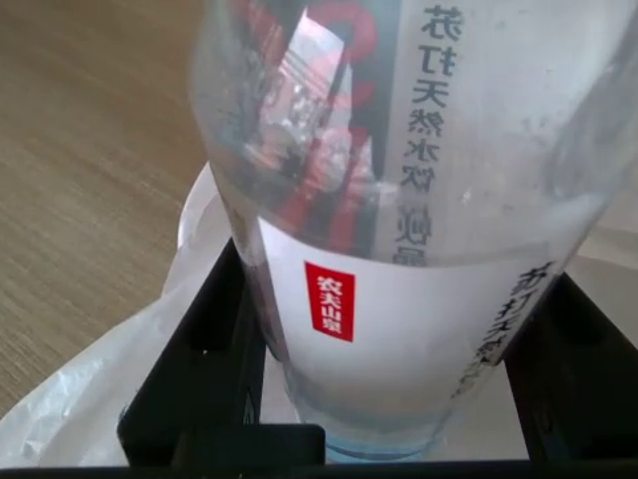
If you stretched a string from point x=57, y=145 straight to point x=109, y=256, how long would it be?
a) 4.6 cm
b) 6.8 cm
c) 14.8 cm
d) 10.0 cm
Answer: d) 10.0 cm
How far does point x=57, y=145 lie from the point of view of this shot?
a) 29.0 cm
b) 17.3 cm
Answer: a) 29.0 cm
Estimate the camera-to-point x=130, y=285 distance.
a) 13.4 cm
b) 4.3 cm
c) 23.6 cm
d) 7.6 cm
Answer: c) 23.6 cm
